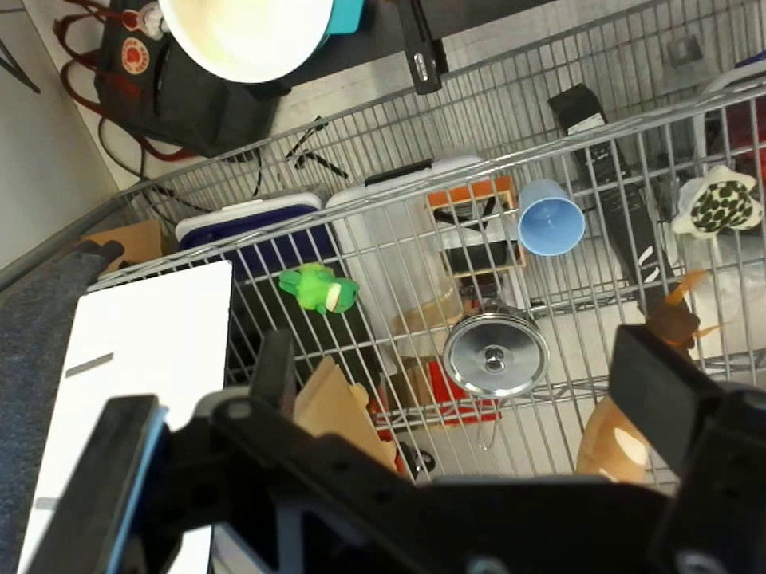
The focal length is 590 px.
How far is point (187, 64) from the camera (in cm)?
110.4
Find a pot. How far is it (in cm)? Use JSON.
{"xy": [501, 308], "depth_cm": 56.7}
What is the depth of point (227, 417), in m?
0.11
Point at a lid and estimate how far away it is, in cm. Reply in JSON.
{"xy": [474, 359], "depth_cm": 58.5}
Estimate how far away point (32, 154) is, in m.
1.22
